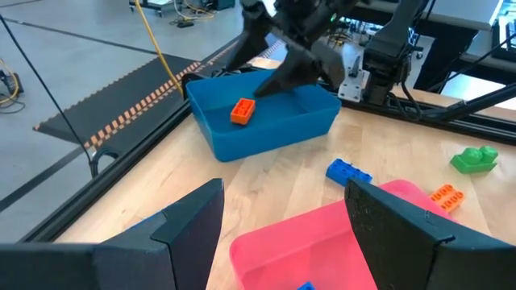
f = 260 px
Comparing the orange block and the dark blue tray, the more distant object is the orange block.
The physical width of the orange block comes out to 4 cm.
Taking depth into account, the orange block at pixel (x=243, y=110) and the dark blue tray at pixel (x=266, y=130) are 11 cm apart.
